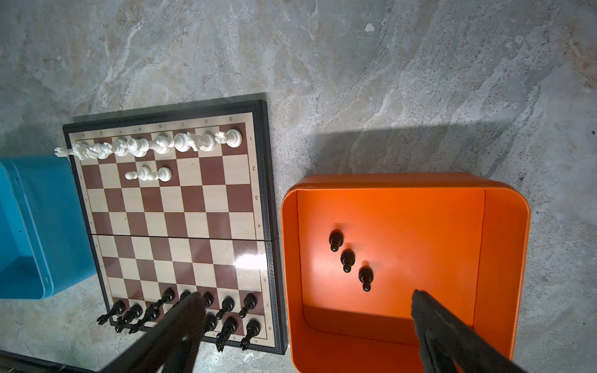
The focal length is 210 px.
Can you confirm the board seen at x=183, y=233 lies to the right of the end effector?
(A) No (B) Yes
A
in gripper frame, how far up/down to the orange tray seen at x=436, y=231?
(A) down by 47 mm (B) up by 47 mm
A
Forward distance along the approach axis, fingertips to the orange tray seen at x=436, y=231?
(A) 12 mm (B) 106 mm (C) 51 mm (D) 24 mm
B
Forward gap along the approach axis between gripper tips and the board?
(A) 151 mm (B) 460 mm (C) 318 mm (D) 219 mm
A
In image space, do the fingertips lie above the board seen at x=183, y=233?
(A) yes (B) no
B
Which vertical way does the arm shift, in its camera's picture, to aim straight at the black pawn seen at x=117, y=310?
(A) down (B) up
A
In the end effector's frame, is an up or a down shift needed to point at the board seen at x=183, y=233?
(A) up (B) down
B
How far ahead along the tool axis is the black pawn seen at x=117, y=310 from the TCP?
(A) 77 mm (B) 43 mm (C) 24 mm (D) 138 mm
D
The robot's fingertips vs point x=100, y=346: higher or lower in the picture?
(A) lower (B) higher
B
